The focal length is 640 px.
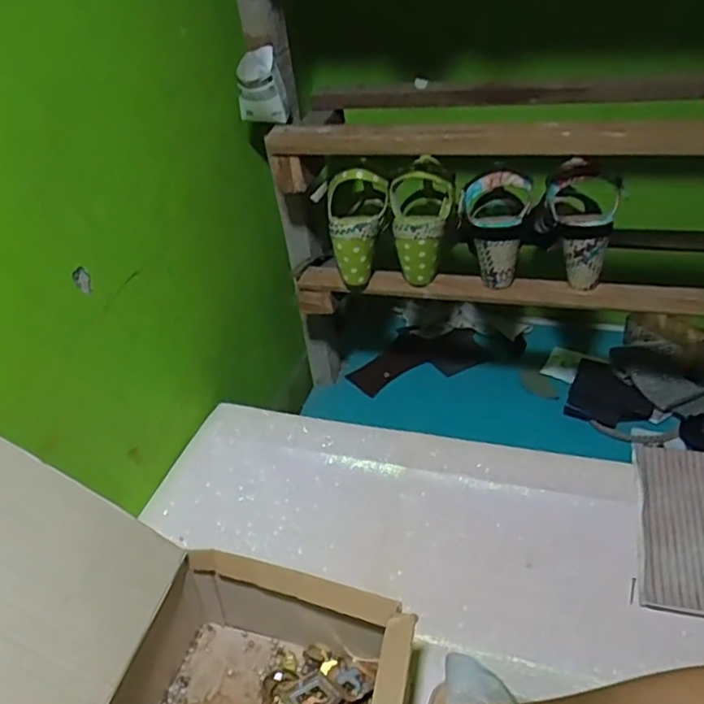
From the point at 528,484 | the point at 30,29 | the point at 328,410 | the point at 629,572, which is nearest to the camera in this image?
the point at 30,29

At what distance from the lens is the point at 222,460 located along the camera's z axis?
75.2 centimetres

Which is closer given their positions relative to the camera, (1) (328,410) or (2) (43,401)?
(2) (43,401)

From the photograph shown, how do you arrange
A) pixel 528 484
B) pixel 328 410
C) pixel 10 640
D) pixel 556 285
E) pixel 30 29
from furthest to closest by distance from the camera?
1. pixel 328 410
2. pixel 556 285
3. pixel 528 484
4. pixel 30 29
5. pixel 10 640

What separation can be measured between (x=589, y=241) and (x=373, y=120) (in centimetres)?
35.1

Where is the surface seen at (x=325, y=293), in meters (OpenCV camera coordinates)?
(-0.035, -0.079, 0.853)

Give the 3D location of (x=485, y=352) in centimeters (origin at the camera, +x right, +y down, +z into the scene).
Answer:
(22.7, 0.1, 108.7)

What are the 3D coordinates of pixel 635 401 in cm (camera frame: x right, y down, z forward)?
(40.1, 7.1, 90.6)

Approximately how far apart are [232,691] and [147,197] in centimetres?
49.2

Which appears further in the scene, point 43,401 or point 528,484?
point 528,484

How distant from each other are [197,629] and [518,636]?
0.290 metres

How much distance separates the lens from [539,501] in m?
0.657

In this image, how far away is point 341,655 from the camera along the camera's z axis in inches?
21.55

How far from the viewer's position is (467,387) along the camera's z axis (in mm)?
1009

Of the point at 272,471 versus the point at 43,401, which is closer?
the point at 43,401

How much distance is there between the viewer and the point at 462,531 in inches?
25.37

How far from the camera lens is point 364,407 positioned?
1.032 meters

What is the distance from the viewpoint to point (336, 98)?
0.880 metres

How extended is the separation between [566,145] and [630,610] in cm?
45.2

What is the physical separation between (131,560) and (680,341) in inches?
32.78

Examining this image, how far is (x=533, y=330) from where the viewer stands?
108.4 cm

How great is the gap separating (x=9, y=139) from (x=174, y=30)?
10.45 inches

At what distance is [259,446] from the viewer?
0.755 metres
